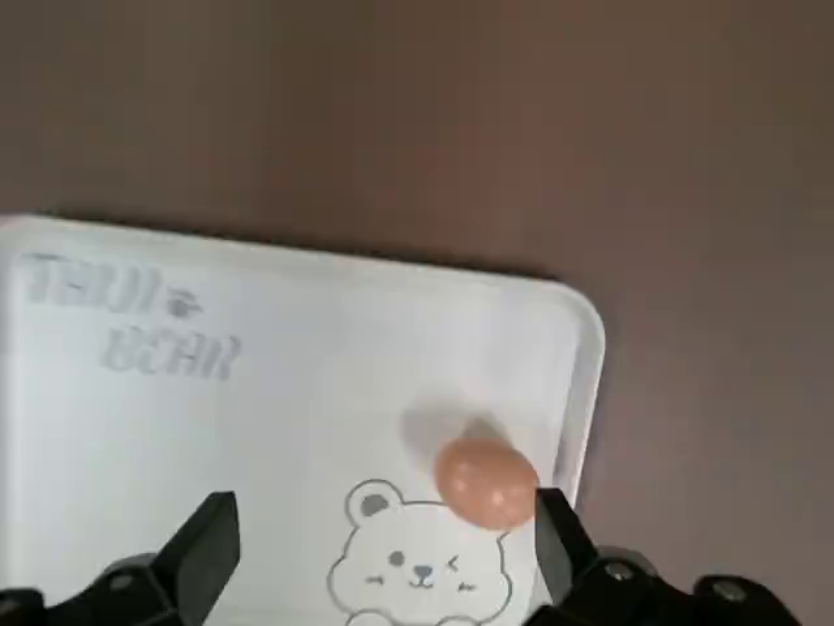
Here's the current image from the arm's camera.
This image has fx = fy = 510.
Operator: Could you estimate how far the brown egg located at (485, 479) is from the fingertips of the gripper? Tell me briefly.
Robot: About 4.1 inches.
Operator: In the image from the wrist camera, what shift lines the gripper up on the tray located at (180, 368)? Tell me briefly.
Robot: Roughly 4.4 inches left and 0.6 inches up.
Operator: Determine if the end effector, advanced 1.8 inches along its pointing direction, would still be short of the tray located at (180, 368).
Robot: Yes.
